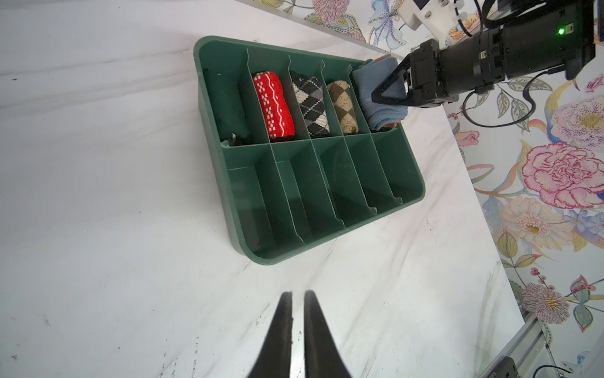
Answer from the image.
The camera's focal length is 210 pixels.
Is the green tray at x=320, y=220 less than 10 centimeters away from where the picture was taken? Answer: No.
